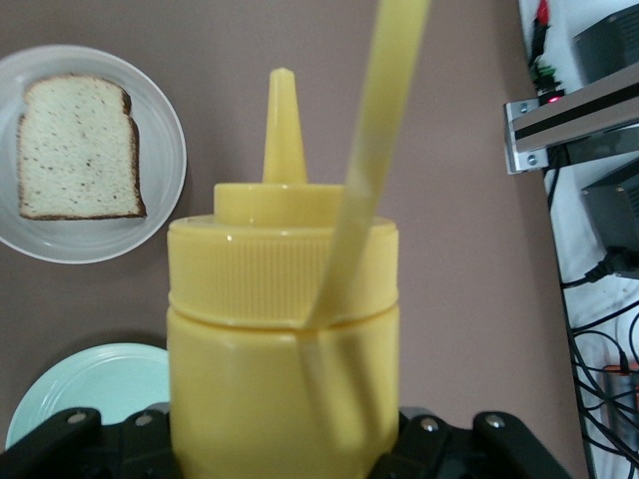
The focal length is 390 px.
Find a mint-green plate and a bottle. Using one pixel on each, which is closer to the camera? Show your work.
Mint-green plate: at (118, 379), depth ≈ 37.4 cm
Bottle: at (278, 398), depth ≈ 7.4 cm
Compare the depths: 7.4 < 37.4
Closer: bottle
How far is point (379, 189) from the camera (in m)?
0.412
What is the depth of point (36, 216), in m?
0.354
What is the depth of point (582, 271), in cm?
46.5
